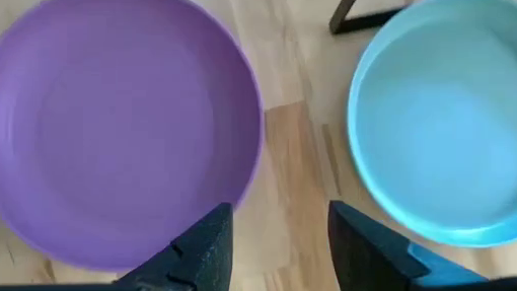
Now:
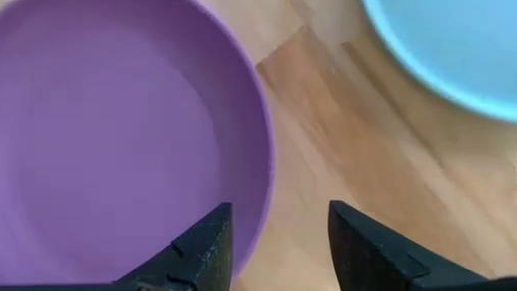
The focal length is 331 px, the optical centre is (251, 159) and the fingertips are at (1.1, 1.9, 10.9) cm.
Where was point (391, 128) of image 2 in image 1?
[330, 195]
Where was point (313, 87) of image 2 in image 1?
[292, 146]
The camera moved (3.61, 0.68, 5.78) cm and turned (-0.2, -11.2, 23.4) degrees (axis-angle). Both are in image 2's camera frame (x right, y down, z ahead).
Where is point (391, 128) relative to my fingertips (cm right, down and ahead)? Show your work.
Match in image 1: (330, 195)
Lens distortion: small, but the shift is too small to rely on once the turn is undone
Estimated depth ≈ 17.4 cm
Right of the camera = (x - centre x) · depth / focal length = (391 - 251) · 17.4 / 331 = 7.4 cm
Down from the camera = (y - centre y) · depth / focal length = (128 - 159) · 17.4 / 331 = -1.6 cm
Offset = (right, down, depth) - fingertips = (7.4, -1.6, 17.4) - (1.1, 1.9, 10.9) = (6.3, -3.5, 6.5) cm
Is that point where the fingertips would close? no
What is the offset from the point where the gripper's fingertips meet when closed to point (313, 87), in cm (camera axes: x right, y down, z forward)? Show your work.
Match in image 1: (292, 146)
Lens distortion: small
Without the rotation = (292, 146) rotated by (0.2, 11.2, -23.4) degrees = (349, 115)
Parallax in x = 349 - 313 = 36 px
Pixels from centre = 349 - 251 = 98 px
Depth = (focal length · move right - pixels from centre · move ahead) / parallax = (331 · 3.61 - 98 · 5.78) / 36 = (1194.91 - 566.44) / 36 = 628.47 / 36 = 17.5 cm
Right of the camera = (x - centre x) · depth / focal length = (313 - 251) · 17.5 / 331 = 3.3 cm
Down from the camera = (y - centre y) · depth / focal length = (87 - 159) · 17.5 / 331 = -3.8 cm
Offset = (right, down, depth) - fingertips = (3.3, -3.8, 17.5) - (1.1, 1.9, 10.9) = (2.2, -5.7, 6.6) cm
Is that point where the fingertips would close? no
